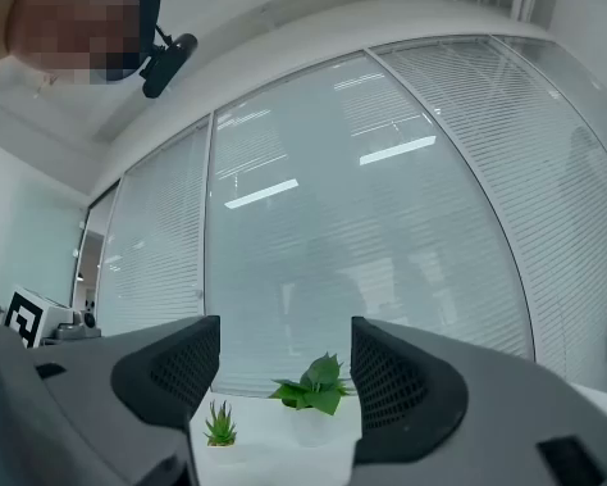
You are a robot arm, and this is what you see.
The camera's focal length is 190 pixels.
Q1. Looking at this photo, is pixel (x=434, y=127) farther from the camera than pixel (x=214, y=134)?
A1. no

Q2. delta depth pixel (x=206, y=146) vs pixel (x=270, y=195)? Answer in a sentence.
A2. Relative to the camera, pixel (x=206, y=146) is deeper than pixel (x=270, y=195) by 7.7 inches.

Q3. Pick the nearer of pixel (x=332, y=157) and pixel (x=401, y=198). Answer in a sentence.
A3. From the camera's viewpoint, the closer of pixel (x=332, y=157) and pixel (x=401, y=198) is pixel (x=401, y=198).

